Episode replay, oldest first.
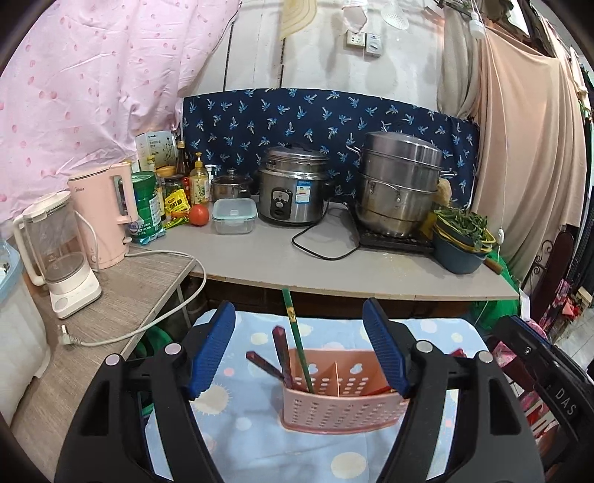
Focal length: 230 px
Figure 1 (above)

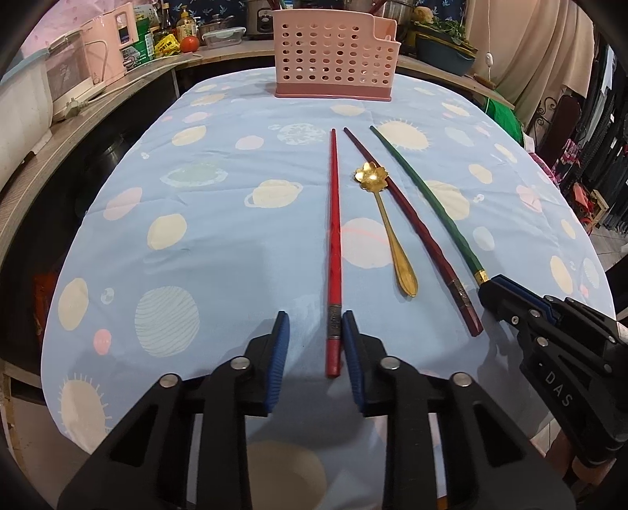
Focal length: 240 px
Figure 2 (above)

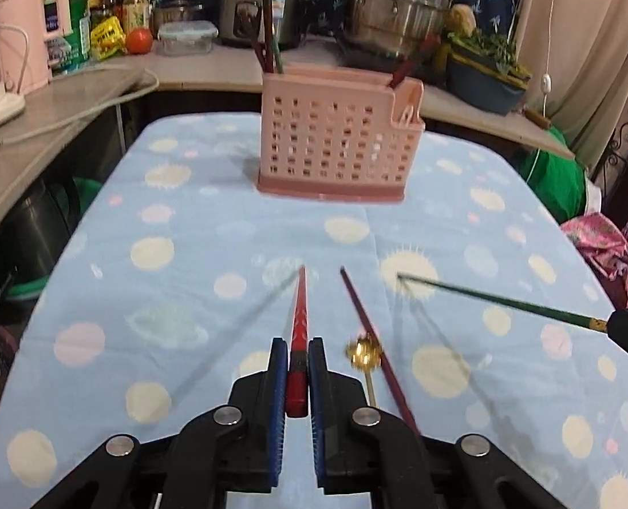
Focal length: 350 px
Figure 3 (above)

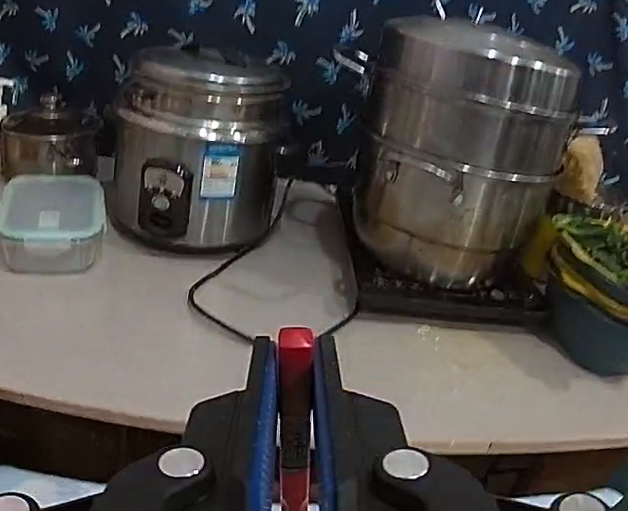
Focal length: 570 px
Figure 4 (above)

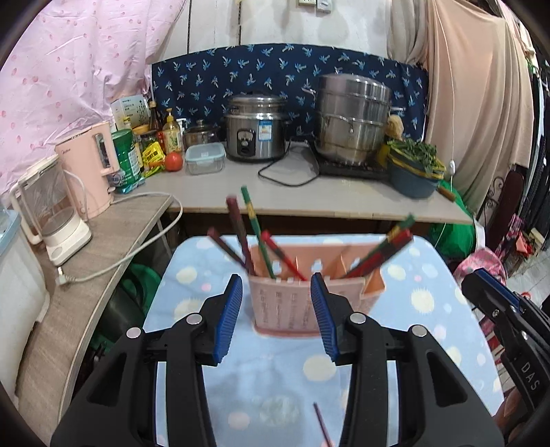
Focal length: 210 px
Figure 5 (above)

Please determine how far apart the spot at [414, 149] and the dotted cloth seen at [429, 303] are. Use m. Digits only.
0.496
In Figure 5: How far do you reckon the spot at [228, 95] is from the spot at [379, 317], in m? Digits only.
1.055
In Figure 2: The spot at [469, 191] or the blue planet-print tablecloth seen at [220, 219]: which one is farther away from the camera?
spot at [469, 191]
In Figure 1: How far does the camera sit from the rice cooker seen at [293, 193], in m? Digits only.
0.728
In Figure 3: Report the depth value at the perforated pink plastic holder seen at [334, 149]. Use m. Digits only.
0.377
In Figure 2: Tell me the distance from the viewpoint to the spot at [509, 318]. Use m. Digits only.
0.107
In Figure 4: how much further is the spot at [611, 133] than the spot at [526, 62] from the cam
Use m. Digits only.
0.338
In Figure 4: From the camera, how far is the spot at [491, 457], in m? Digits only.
0.587
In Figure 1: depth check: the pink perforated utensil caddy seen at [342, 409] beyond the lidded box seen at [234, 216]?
nope
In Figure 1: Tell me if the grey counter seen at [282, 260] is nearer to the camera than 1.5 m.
yep
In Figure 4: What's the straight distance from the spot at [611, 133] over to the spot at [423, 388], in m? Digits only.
0.642
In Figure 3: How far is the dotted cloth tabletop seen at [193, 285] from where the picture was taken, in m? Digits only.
0.300
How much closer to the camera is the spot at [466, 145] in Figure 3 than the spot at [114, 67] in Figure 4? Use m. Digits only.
0.315
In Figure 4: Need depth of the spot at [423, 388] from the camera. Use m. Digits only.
0.619
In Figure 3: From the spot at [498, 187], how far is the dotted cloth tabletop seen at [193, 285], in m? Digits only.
0.490
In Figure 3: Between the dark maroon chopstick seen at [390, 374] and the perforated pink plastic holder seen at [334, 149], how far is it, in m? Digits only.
0.244
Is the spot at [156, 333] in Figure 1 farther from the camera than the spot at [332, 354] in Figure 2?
yep
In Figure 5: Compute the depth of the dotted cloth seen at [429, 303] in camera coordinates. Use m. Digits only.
0.329
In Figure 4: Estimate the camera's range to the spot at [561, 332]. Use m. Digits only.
0.721
